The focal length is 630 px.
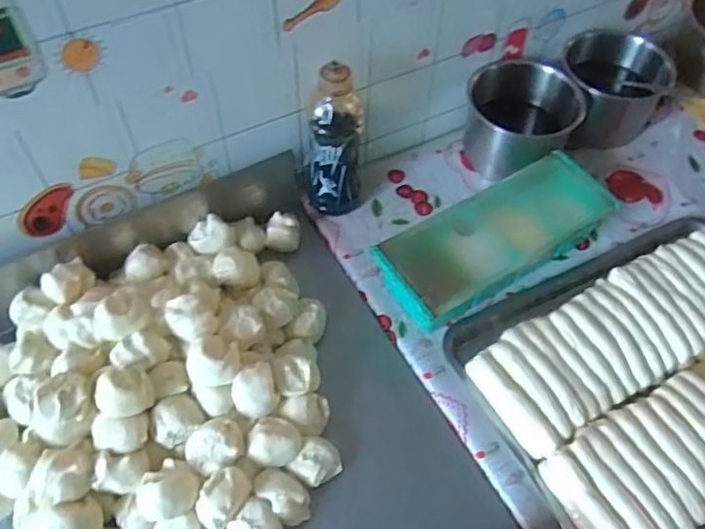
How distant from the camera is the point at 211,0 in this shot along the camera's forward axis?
598 mm

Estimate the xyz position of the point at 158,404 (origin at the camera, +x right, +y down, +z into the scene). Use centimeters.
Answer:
(-20.0, 14.4, 64.4)

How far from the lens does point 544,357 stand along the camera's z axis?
677 mm

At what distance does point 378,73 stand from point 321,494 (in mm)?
500

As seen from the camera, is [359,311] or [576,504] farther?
[359,311]

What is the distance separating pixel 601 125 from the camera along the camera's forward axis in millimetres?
905

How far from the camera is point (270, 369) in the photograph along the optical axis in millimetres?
664

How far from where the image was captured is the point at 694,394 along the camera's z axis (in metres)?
0.666

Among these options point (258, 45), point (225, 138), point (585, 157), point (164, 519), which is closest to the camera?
point (164, 519)

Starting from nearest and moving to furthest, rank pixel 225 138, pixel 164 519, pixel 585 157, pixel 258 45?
pixel 164 519
pixel 258 45
pixel 225 138
pixel 585 157

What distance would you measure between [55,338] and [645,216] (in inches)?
30.36

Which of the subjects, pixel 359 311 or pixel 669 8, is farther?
pixel 669 8

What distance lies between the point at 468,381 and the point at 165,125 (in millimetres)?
439

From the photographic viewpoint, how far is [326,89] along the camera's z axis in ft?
2.279

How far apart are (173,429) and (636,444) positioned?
0.466 metres

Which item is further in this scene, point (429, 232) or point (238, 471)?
point (429, 232)

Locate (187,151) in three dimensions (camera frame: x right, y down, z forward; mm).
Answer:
(-193, -132, 729)

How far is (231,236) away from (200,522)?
12.98 inches

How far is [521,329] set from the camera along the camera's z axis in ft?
2.280

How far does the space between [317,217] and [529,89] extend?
1.179ft

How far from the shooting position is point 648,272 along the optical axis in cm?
74.7

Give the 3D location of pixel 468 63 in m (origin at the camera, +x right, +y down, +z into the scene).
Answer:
(0.159, -0.276, 0.857)

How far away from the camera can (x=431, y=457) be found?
2.204ft
